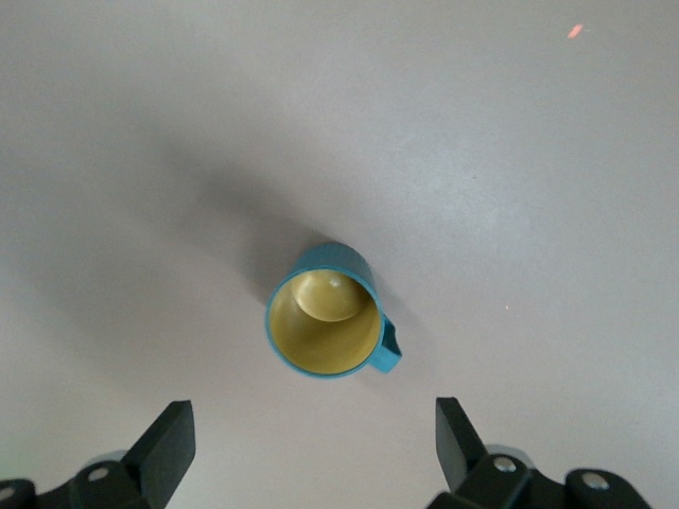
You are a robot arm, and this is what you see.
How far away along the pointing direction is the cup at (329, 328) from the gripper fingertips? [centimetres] I'd say 16.8 cm.
